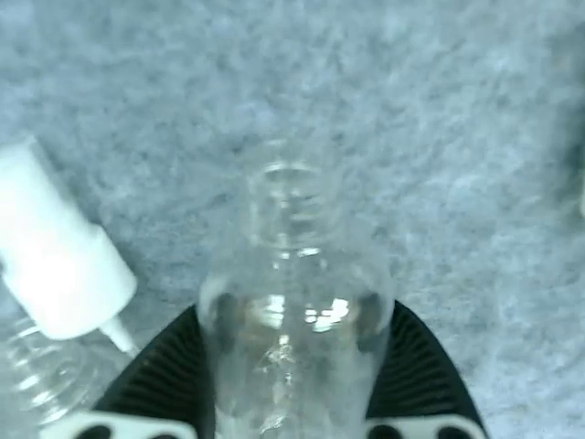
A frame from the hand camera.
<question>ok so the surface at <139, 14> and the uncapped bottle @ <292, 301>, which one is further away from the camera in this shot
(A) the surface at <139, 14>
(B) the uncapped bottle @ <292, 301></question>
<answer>(B) the uncapped bottle @ <292, 301></answer>
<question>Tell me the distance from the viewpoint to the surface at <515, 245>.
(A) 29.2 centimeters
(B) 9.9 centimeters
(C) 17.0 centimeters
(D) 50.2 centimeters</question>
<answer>(B) 9.9 centimeters</answer>
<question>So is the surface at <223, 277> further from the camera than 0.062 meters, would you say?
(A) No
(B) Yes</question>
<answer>(B) Yes</answer>
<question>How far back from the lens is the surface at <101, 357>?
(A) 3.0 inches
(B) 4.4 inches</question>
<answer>(B) 4.4 inches</answer>
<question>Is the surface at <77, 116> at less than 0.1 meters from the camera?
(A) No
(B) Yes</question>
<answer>(B) Yes</answer>
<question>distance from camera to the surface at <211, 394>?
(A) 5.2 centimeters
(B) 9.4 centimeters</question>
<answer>(B) 9.4 centimeters</answer>
